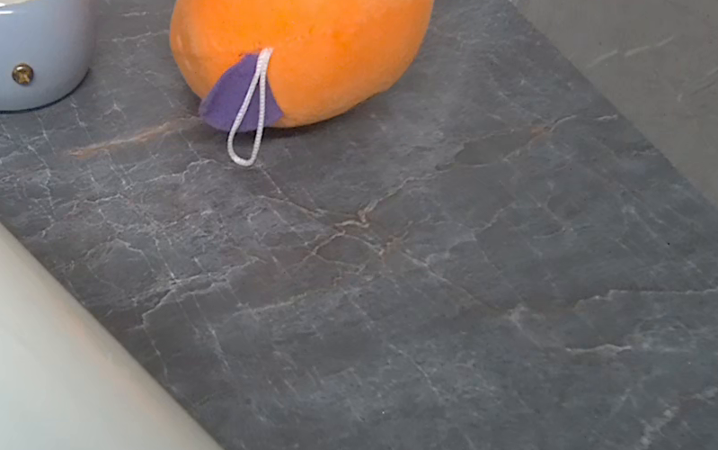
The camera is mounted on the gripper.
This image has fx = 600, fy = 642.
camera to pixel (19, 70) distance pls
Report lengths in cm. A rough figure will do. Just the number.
24

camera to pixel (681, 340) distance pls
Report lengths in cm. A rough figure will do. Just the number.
27

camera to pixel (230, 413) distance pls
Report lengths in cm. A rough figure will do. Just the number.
19

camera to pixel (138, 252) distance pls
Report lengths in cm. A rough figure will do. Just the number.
22

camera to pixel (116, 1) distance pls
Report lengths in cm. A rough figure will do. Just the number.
35

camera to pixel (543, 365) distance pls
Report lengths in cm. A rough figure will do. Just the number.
24

